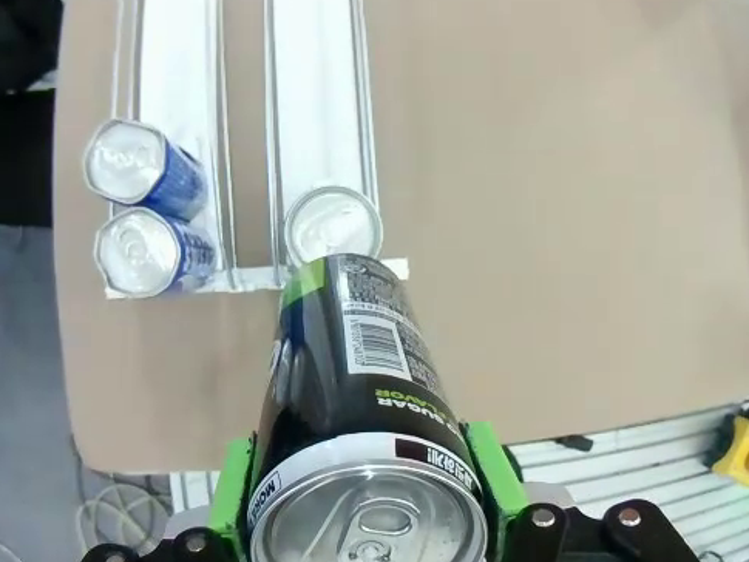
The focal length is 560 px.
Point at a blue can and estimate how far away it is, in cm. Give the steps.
Position in the image: (150, 253)
Edges: (155, 212), (155, 295)
Apparent span = 295 - 212 = 83 px
True span: about 4.8 cm
Depth = focal length * true span / apparent span = 560 * 4.8 / 83 = 32.4 cm
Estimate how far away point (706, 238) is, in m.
0.477
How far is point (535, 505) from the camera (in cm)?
10.5
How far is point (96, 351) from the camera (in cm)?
44.0
